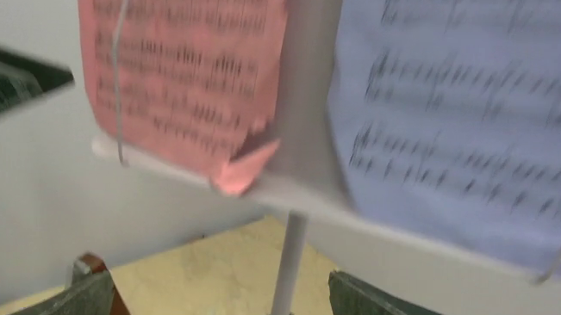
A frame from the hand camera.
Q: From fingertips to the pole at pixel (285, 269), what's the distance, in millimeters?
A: 226
